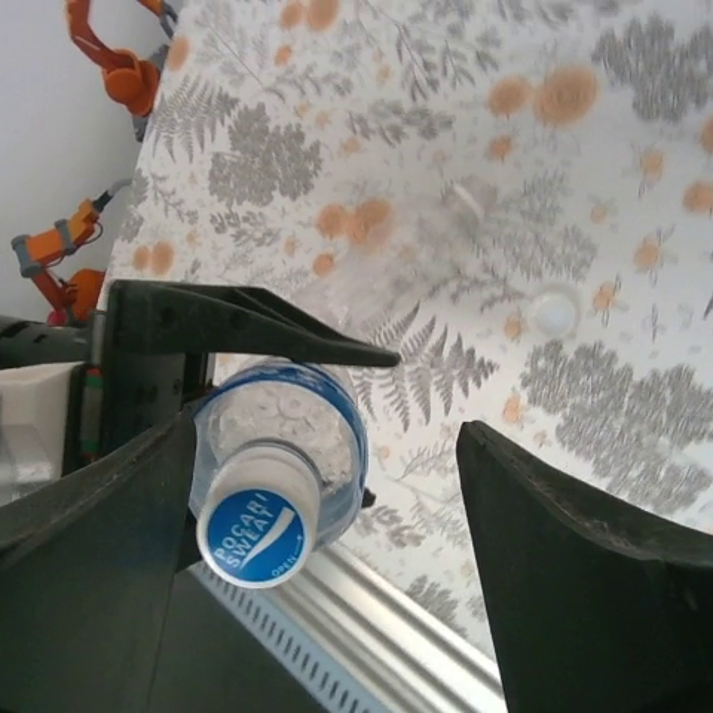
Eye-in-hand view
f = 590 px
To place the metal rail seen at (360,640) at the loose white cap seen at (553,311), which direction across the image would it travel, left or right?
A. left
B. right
B.
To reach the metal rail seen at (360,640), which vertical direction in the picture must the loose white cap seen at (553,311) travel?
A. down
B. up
A.
